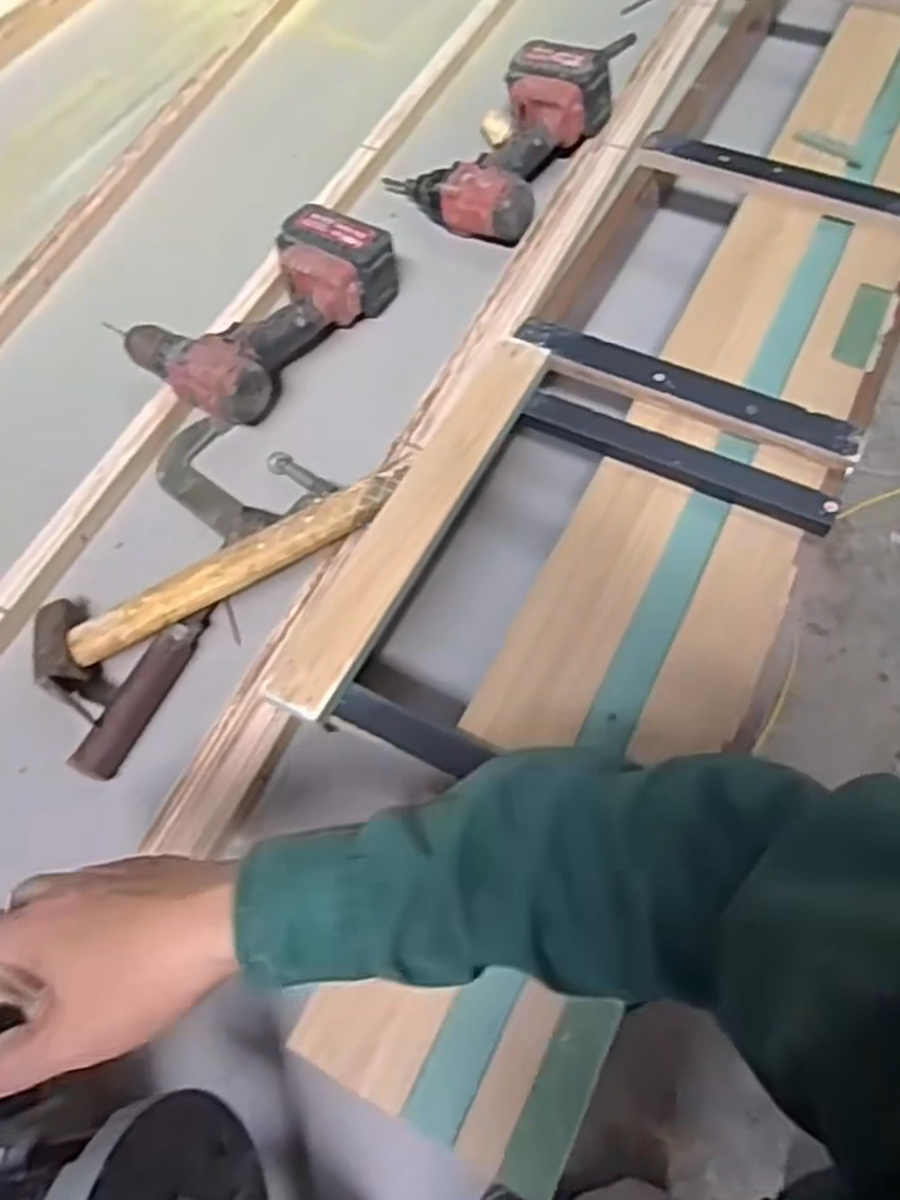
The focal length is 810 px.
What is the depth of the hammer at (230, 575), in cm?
67.0
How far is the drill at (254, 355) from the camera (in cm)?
80.8
